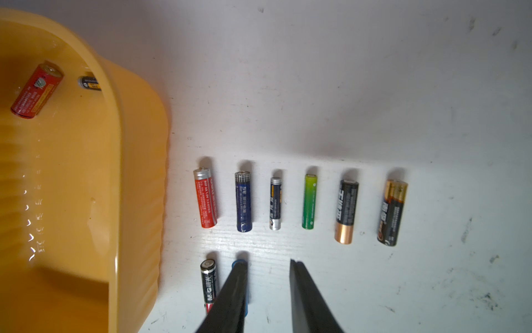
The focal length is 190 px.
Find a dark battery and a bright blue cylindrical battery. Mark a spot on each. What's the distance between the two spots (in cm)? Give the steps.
Dark battery: at (396, 186), depth ~ 14.3 cm
Bright blue cylindrical battery: at (242, 176), depth ~ 14.9 cm
Difference across the image ~ 11.8 cm
Depth difference = 14.9 - 14.3 = 0.6 cm
Total distance = sqrt(difference across the image**2 + depth difference**2) = sqrt(11.8**2 + 0.6**2) = 11.8 cm
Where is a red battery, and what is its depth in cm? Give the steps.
Pixel: (202, 174)
Opposite edges: (201, 167), (210, 227)
Span in the image = sqrt((210 - 201)**2 + (227 - 167)**2) = 61 px
Physical span ~ 4.8 cm
Distance from the camera = focal length * physical span / span in the image = 190 * 4.8 / 61 = 15.0 cm
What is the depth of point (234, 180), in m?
0.163
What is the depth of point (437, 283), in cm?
16.3
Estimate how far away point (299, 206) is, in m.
0.162
